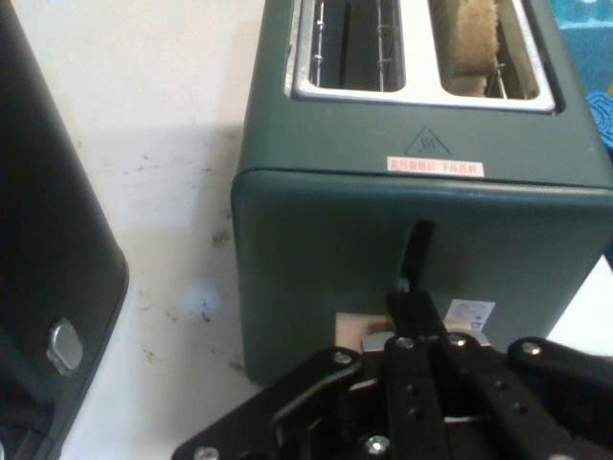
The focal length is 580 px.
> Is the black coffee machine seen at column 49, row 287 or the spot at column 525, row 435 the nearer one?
Closer: the spot at column 525, row 435
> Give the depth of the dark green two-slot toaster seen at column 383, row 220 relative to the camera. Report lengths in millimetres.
I'd say 188 mm.
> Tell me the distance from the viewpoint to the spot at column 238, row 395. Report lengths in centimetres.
The camera is 29.5 cm from the spot at column 238, row 395.
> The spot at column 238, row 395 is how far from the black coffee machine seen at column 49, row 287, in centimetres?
My estimate is 10.6 cm.
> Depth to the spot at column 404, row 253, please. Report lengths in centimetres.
20.1 cm, roughly.
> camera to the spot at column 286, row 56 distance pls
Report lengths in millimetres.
Depth: 224 mm.
